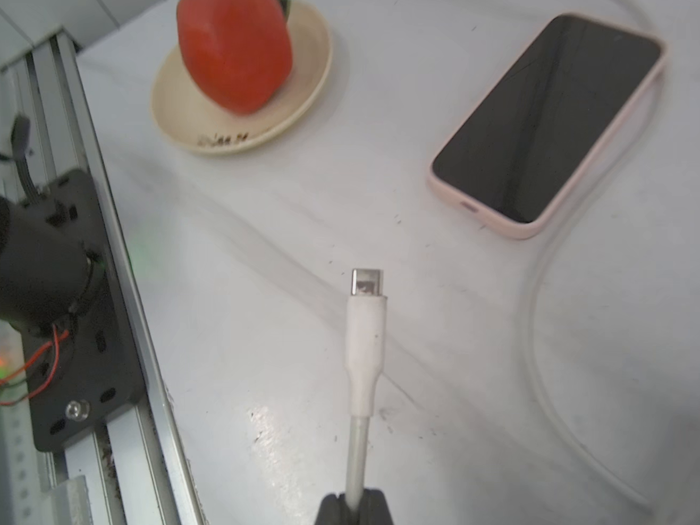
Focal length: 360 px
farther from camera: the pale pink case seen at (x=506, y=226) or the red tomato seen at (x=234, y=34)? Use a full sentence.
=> Between the pale pink case seen at (x=506, y=226) and the red tomato seen at (x=234, y=34), the one lying at greater depth is the red tomato.
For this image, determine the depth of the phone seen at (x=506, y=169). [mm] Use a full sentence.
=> The phone seen at (x=506, y=169) has a depth from the camera of 208mm.
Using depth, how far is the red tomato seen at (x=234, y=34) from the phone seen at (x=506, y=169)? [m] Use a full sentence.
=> The red tomato seen at (x=234, y=34) and the phone seen at (x=506, y=169) sit about 0.190m from each other.
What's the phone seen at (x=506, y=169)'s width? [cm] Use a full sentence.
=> The phone seen at (x=506, y=169) has a width of 7.4cm.
